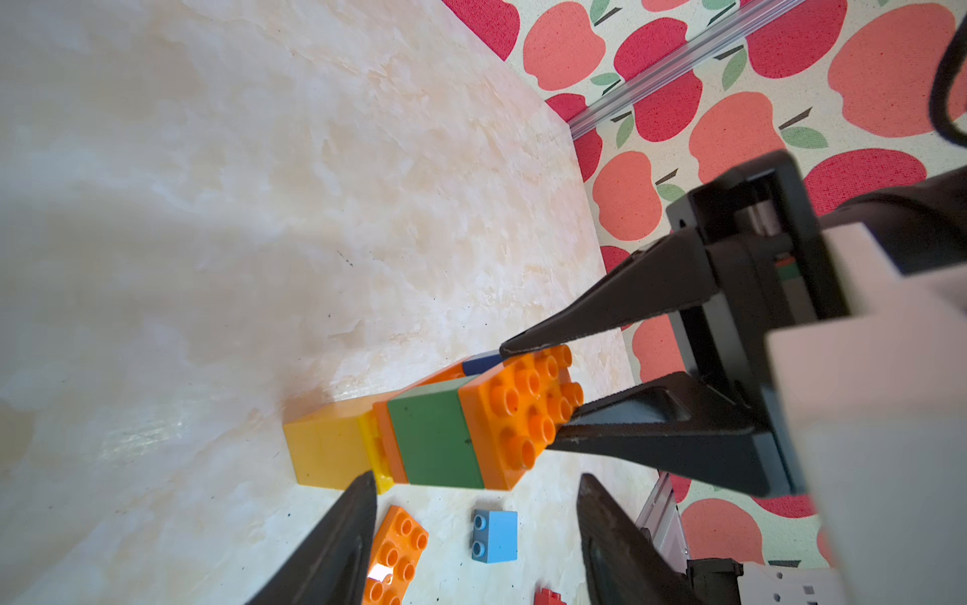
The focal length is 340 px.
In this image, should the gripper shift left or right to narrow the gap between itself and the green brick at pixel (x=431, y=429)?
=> left
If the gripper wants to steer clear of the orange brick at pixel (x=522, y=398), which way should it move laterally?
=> left
